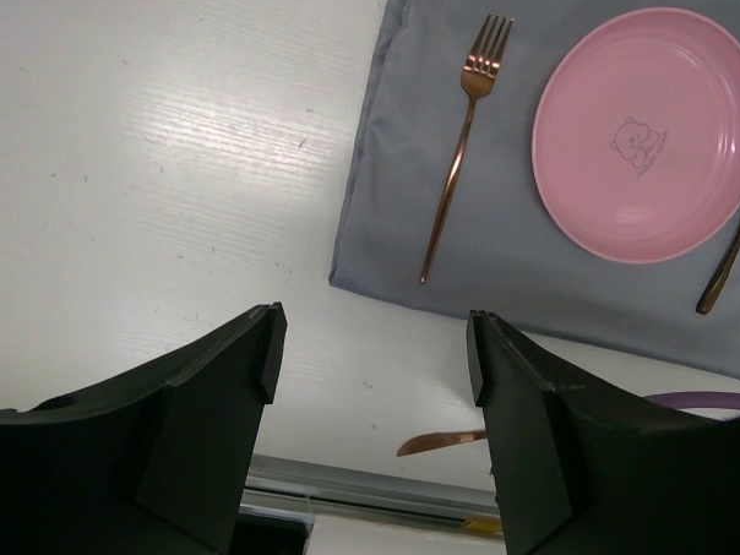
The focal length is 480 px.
Query: Along the line the hand is pointing, how far ahead of the fingertips does the bear-printed pink plate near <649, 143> lie?
(A) 256 mm (B) 534 mm
Result: (A)
Query: how far sideways is the grey rectangular cloth placemat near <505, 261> from the tool tip
(A) left 101 mm (B) right 101 mm
Result: (B)
Query: Camera view: the bear-printed pink plate left or right of the gripper?
(A) right (B) left
Result: (A)
Query: Lateral offset, tool tip to the fork near <483, 64>?
(A) left 75 mm (B) right 75 mm
Result: (B)
Query: Moving forward 91 mm along where it's aimed, does the hand stay short of the grey rectangular cloth placemat?
(A) Yes (B) No
Result: (A)
